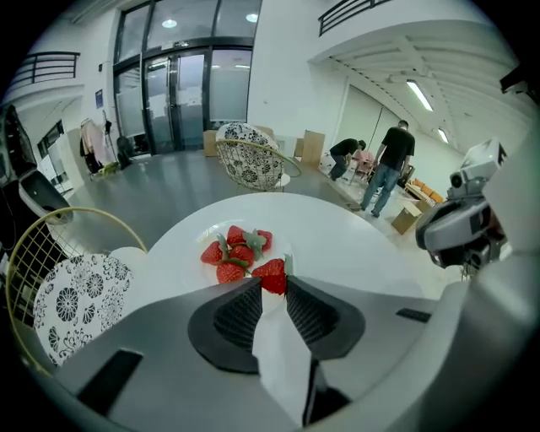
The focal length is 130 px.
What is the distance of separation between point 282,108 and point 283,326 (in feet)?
10.807

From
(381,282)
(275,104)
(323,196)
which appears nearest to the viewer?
(381,282)

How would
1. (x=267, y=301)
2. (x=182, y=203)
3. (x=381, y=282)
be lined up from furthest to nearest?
(x=182, y=203), (x=381, y=282), (x=267, y=301)

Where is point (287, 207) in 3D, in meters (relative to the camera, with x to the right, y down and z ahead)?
(0.033, -0.019, 0.272)

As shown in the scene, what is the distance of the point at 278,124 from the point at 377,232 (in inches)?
121.78

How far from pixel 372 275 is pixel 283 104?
325.9cm

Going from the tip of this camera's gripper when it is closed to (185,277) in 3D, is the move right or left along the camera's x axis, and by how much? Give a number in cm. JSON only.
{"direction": "left", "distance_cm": 11.8}

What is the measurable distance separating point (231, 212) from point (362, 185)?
12.604 feet

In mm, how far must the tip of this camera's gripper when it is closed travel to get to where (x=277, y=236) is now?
95

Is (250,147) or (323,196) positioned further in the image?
(323,196)

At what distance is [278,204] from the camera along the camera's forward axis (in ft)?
0.899

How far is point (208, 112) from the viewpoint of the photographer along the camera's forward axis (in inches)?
87.11

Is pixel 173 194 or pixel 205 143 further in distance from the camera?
pixel 205 143

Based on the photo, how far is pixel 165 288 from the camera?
0.119m

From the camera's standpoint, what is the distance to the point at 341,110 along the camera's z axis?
8.009ft

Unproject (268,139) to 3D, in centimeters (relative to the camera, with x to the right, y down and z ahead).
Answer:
(-1.3, -30.2, 46.1)

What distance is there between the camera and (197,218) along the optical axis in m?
0.215

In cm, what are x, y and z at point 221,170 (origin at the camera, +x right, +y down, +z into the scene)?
(-86.0, -78.5, 202.9)

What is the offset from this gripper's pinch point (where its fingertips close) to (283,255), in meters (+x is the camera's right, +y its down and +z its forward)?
(0.008, 0.003, 0.067)

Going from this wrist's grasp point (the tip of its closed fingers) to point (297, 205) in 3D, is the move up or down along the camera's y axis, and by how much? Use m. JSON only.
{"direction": "up", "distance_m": 0.077}

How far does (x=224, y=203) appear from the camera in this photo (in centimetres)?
25.6

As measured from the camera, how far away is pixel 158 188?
4.853 feet

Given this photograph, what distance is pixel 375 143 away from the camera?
335.3 centimetres

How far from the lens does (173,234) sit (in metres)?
0.180

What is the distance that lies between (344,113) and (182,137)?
4.155 m

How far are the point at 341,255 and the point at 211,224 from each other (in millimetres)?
226

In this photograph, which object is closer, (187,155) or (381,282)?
(381,282)
